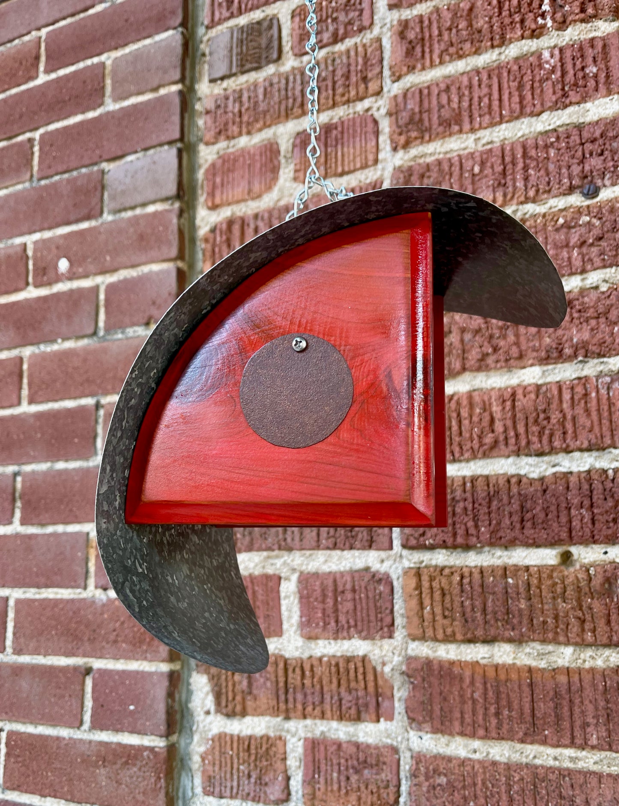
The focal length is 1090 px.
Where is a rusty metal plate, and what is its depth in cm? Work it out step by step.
Pixel: (296, 390)
Endpoints: (262, 438), (330, 343)
Apparent size = sqrt((330 - 262)^2 + (438 - 343)^2) = 117 px
Physical size ≈ 7.9 cm
Depth = focal length * physical size / apparent size = 1090 * 7.9 / 117 = 73.6 cm
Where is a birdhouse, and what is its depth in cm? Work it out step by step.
Pixel: (300, 397)
Endpoints: (119, 597), (484, 200)
Apparent size = sqrt((484 - 119)^2 + (597 - 200)^2) = 539 px
Physical size ≈ 37.3 cm
Depth = focal length * physical size / apparent size = 1090 * 37.3 / 539 = 75.4 cm
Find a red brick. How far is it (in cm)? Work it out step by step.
Pixel: (305, 690)
Endpoints: (211, 688), (392, 691)
Apparent size = sqrt((392 - 211)^2 + (691 - 688)^2) = 181 px
Physical size ≈ 17.5 cm
Depth = focal length * physical size / apparent size = 1090 * 17.5 / 181 = 105.4 cm
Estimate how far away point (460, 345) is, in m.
1.037
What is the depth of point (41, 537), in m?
1.193
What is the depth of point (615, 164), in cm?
98.2
